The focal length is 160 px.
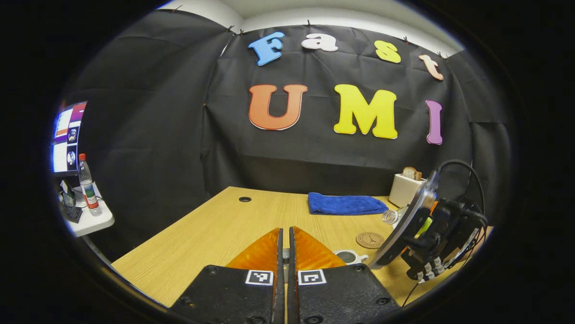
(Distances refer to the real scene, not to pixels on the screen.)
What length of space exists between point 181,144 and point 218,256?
648 mm

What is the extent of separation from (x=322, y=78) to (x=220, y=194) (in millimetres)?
820

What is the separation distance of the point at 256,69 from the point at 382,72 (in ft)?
2.42

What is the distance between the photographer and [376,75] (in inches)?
24.04

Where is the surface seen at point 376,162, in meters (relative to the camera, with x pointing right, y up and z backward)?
(0.422, 0.002, -0.646)

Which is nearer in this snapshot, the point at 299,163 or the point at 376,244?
the point at 376,244

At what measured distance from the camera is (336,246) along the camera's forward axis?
32.2cm

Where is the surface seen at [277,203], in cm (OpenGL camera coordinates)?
(-3.9, -18.7, -59.8)

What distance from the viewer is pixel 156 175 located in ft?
1.71

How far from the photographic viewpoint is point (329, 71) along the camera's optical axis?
67.5 centimetres

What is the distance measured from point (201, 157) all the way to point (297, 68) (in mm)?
782

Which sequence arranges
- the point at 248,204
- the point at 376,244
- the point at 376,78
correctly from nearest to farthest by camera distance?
the point at 376,244 → the point at 248,204 → the point at 376,78

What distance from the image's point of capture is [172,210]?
0.59m

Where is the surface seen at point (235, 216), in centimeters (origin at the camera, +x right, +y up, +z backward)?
(-16.5, -19.5, -44.5)

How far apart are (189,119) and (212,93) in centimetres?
22.4

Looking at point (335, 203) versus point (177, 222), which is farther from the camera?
point (335, 203)

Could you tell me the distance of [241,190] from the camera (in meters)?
0.72

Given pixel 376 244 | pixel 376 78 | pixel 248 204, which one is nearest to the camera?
pixel 376 244

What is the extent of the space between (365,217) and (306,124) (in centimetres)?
52.5

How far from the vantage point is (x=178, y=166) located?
0.63 m

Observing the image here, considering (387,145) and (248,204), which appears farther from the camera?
(387,145)

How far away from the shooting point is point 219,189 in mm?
805

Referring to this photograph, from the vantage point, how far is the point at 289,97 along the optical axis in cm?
73.3
